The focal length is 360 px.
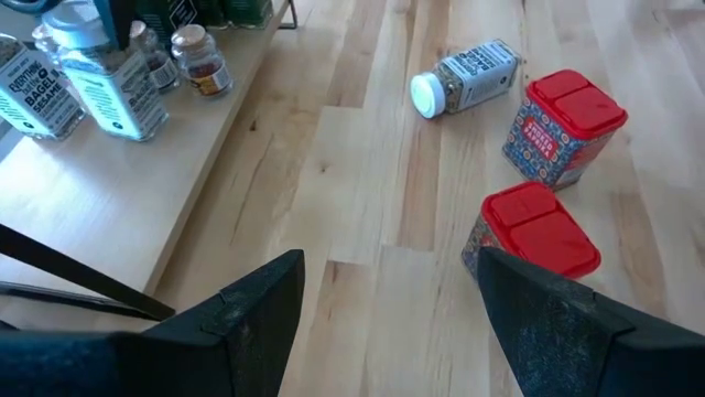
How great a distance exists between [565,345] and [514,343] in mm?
20

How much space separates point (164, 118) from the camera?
13.21 inches

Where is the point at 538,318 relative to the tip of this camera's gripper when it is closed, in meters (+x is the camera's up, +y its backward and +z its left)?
(-0.006, 0.034, -0.029)

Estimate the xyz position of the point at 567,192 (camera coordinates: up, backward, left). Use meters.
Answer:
(0.009, -0.322, -0.194)

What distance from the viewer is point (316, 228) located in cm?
32.0

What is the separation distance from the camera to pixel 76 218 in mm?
288

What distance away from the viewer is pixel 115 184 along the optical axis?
11.96 inches

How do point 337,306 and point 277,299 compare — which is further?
point 337,306

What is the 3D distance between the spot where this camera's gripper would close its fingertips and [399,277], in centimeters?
18.9

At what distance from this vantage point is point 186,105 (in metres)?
0.351

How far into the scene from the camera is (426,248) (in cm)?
30.3

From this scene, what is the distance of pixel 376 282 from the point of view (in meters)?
0.291

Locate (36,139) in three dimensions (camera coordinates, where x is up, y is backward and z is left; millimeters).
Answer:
(60, -339, 305)

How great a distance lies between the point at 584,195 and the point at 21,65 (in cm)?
49.1

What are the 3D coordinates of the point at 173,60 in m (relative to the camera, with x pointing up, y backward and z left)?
(0.149, -0.372, 0.190)

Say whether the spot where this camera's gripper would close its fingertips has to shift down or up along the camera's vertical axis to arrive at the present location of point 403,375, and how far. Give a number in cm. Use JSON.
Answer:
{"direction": "down", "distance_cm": 10.5}

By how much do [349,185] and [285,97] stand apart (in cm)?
14.8

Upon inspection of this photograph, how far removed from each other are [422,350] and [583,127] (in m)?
0.200

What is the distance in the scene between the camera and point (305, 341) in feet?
0.886

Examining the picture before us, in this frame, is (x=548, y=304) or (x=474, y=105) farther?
(x=474, y=105)

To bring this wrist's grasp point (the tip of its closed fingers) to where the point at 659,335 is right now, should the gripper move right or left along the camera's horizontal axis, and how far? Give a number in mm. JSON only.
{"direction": "right", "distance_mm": 39}

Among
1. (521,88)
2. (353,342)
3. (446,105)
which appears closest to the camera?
(353,342)

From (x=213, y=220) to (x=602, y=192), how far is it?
357 millimetres

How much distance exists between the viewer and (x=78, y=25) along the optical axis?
23.9cm

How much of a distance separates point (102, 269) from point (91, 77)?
144 millimetres

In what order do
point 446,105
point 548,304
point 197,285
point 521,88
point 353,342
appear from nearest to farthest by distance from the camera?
point 548,304 → point 353,342 → point 197,285 → point 446,105 → point 521,88
